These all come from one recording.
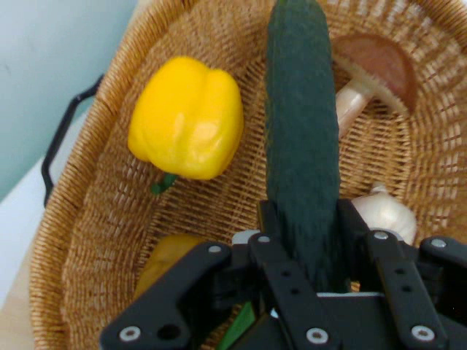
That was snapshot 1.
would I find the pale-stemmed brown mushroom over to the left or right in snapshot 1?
right
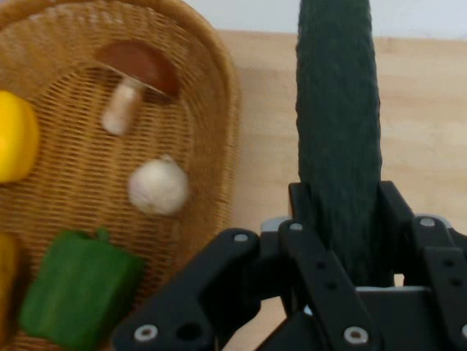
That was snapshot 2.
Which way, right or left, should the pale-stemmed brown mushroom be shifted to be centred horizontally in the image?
right
